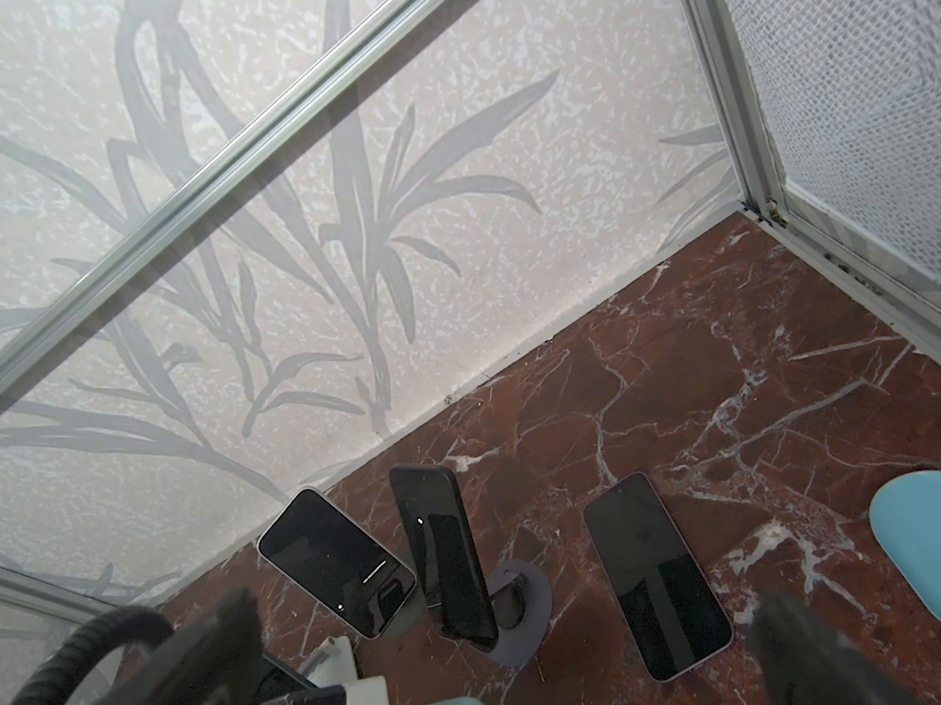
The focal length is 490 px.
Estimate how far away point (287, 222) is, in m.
0.56
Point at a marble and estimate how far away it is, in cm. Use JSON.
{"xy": [731, 381], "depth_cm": 47.7}
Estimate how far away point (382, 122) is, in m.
0.52
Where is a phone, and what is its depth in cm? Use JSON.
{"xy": [681, 628], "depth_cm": 37.2}
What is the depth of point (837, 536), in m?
0.36
